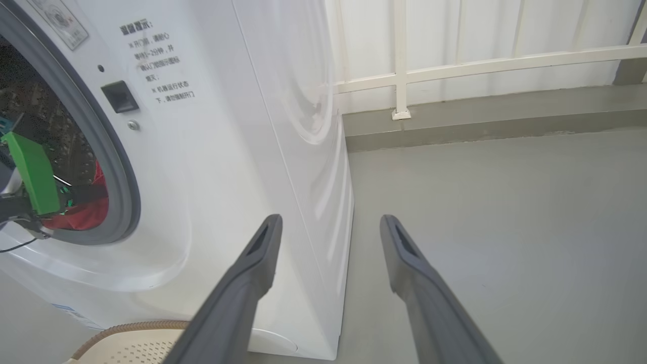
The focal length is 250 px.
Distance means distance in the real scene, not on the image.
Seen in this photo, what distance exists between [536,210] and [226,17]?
69.7 cm

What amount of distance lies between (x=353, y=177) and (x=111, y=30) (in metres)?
0.698

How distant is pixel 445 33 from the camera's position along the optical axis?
72.7 centimetres

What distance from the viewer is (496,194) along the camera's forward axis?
2.025ft

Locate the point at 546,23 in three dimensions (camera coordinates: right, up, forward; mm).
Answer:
(655, 466, 689)

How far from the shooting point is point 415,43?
0.752 metres

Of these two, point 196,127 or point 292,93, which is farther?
point 292,93

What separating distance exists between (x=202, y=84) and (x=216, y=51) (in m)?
0.020

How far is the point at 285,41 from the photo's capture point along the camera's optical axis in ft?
0.784

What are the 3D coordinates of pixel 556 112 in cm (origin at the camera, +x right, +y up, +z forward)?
(72.7, 21.6, 74.4)

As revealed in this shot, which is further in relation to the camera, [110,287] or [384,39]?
[384,39]

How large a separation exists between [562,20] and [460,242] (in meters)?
0.743

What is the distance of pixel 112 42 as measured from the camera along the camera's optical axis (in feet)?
0.439

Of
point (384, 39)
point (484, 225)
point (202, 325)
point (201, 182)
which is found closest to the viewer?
point (202, 325)

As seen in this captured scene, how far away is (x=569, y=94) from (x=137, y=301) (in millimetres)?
1289

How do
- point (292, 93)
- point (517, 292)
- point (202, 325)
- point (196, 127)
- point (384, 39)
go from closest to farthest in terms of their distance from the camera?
point (202, 325)
point (196, 127)
point (292, 93)
point (517, 292)
point (384, 39)

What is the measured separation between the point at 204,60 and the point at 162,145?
0.299 feet

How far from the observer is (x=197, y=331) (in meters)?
0.056

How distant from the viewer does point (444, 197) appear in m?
0.645

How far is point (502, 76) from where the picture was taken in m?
0.826

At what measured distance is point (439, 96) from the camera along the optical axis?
884 mm

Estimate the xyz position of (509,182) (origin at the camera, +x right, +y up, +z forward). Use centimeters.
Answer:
(49.2, 0.0, 64.4)

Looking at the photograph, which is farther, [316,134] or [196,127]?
[316,134]
